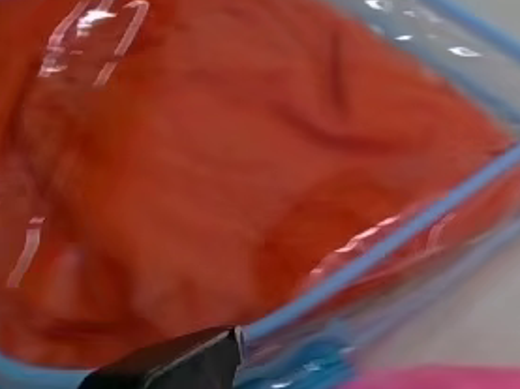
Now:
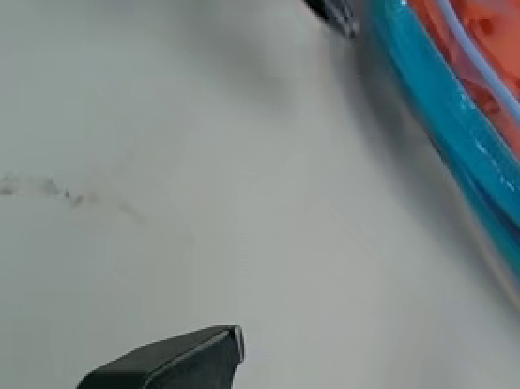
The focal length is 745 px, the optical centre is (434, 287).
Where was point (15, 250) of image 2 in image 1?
out of view
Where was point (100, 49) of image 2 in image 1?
out of view
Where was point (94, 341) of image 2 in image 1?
out of view
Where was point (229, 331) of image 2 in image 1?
on the gripper
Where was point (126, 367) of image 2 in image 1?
on the gripper
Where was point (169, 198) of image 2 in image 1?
out of view
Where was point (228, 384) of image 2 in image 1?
on the gripper
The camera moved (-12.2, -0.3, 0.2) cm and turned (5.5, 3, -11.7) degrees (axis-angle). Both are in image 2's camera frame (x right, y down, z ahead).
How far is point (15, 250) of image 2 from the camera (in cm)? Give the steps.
Same point in image 1: out of view, so can't triangulate
Depth by eye ≈ 18.1 cm
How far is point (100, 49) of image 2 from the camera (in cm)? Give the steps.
Same point in image 1: out of view, so can't triangulate
Depth by eye ≈ 24.0 cm
